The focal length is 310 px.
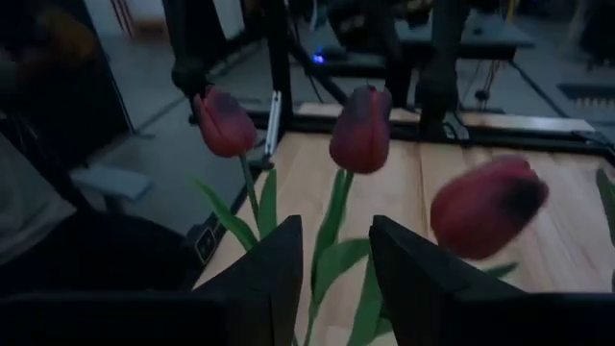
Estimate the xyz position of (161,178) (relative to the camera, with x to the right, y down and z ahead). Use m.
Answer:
(-1.000, 0.026, 2.093)

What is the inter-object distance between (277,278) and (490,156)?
745 mm

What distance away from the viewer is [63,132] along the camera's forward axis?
7.063ft

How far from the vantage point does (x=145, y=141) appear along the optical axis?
2501 mm

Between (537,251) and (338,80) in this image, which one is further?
(338,80)

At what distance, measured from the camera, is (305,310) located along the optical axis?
0.408 m

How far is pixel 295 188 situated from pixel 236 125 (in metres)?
0.433

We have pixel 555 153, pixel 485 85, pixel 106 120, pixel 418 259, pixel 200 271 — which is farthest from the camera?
pixel 106 120

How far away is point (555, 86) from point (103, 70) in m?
3.997

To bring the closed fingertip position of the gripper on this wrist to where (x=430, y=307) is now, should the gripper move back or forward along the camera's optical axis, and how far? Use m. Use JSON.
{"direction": "back", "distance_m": 0.044}

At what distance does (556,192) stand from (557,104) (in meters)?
2.770

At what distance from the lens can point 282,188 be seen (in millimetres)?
624

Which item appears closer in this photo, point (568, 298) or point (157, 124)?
point (568, 298)

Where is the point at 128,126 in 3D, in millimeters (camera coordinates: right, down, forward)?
(-1536, -406, 2611)

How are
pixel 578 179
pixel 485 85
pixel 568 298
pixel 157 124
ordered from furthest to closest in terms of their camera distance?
pixel 157 124 → pixel 485 85 → pixel 578 179 → pixel 568 298

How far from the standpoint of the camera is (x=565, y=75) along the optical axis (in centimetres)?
317.9

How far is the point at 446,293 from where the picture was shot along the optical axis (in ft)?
0.193

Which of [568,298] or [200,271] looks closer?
[568,298]

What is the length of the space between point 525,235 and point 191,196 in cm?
179.6

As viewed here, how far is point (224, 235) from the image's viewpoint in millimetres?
523

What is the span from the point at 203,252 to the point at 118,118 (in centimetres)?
255.4

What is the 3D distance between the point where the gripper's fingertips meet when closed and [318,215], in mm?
450

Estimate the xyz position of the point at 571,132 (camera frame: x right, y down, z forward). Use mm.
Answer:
(609, -99, 719)

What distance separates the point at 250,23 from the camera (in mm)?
3831

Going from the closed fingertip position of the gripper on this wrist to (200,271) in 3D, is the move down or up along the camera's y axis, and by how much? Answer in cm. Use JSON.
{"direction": "down", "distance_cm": 12.6}

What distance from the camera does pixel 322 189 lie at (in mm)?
616

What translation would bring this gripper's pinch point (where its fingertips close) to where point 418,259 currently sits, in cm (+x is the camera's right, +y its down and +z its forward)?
(1.4, 0.1, -3.8)
